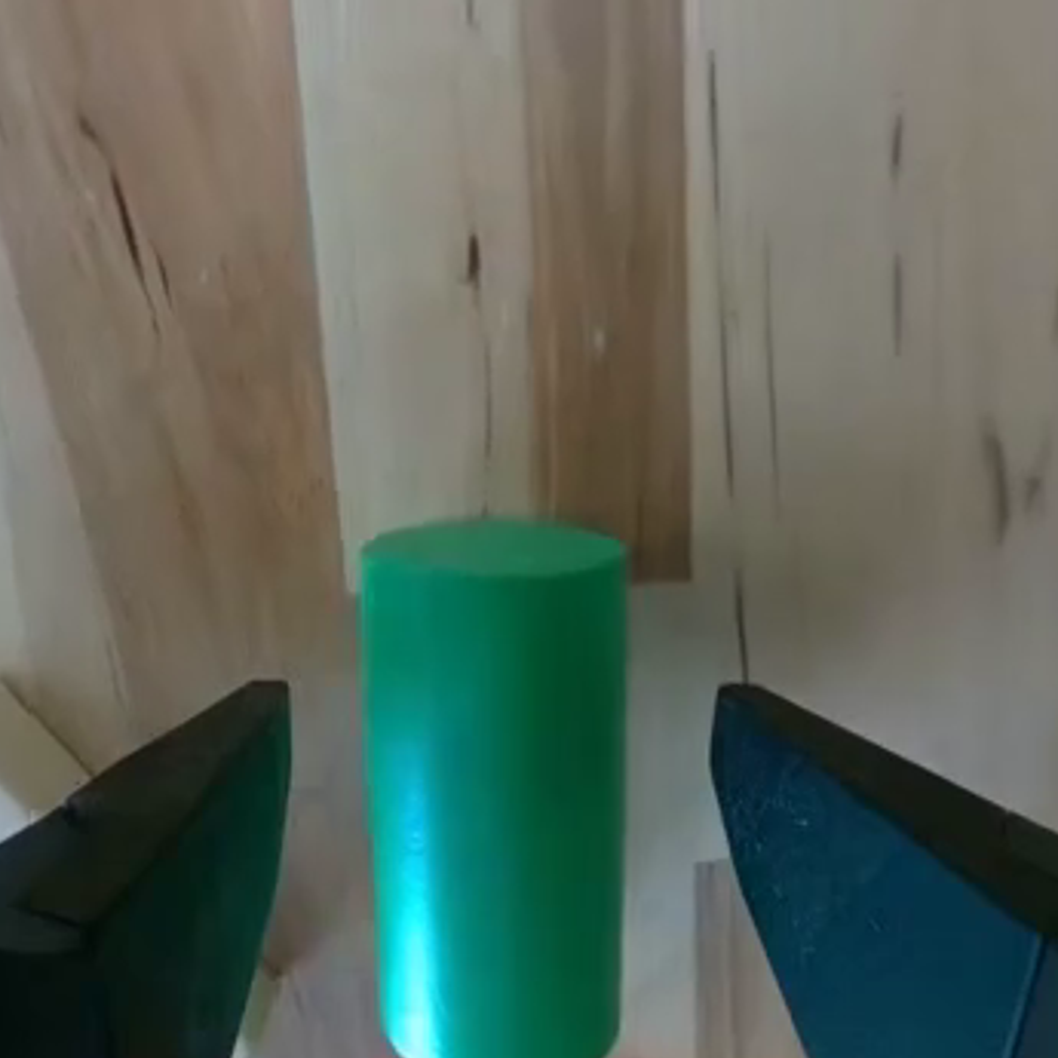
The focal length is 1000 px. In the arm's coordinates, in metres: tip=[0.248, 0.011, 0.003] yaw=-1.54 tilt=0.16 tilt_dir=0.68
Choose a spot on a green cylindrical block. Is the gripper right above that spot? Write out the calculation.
Green cylindrical block: pixel (495, 596)
Spot straight below the gripper: (521, 735)
Error right in the image ≈ -0.002 m
Error up in the image ≈ 0.017 m
Image right, in the arm's axes = (cos(yaw), sin(yaw)) = (cos(-1.54), sin(-1.54)) = (0.031, -1.000)
Image up, in the arm's axes = (-sin(yaw), cos(yaw)) = (1.000, 0.031)
Move = error right * image right + error up * image up = -0.002 * (0.031, -1.000) + 0.017 * (1.000, 0.031) = (0.017, 0.003) m
New position = tip + move = (0.248, 0.011) + (0.017, 0.003) = (0.265, 0.014) m
Distance to move = sqrt(0.017^2 + 0.003^2) = 0.017 m
Lined up (within 0.02 m)? 0.017 < 0.02, so yes
